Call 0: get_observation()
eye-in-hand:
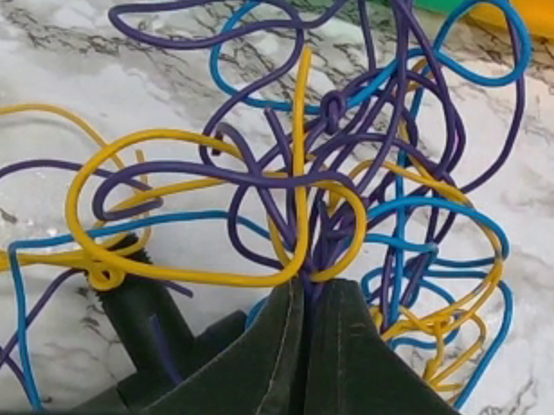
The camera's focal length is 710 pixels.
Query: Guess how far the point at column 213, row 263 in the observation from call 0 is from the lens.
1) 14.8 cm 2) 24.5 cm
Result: 2
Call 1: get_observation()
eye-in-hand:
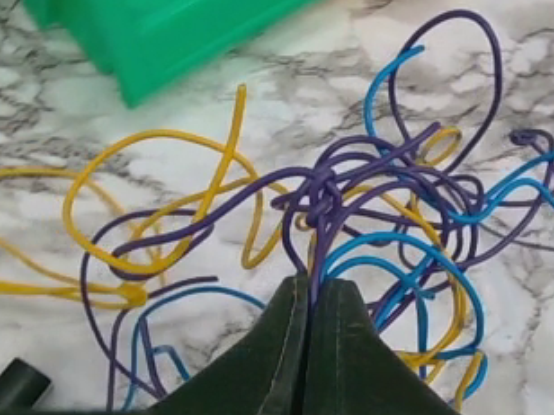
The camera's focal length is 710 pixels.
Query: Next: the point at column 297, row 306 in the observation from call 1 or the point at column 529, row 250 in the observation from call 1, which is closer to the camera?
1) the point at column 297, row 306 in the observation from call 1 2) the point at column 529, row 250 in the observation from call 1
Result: 1
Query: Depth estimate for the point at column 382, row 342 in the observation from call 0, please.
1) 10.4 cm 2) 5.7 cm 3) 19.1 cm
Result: 1
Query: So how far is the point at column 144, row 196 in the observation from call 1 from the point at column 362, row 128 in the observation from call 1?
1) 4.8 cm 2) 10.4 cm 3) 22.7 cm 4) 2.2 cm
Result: 2
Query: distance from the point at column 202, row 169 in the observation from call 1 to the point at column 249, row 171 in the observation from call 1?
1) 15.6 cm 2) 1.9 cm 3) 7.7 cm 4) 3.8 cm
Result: 2
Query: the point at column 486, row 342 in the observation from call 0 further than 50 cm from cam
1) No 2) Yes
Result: 1
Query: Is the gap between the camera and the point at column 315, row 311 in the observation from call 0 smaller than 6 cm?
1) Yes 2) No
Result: 2
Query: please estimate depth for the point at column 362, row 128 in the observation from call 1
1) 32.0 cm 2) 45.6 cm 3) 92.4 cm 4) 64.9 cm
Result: 1
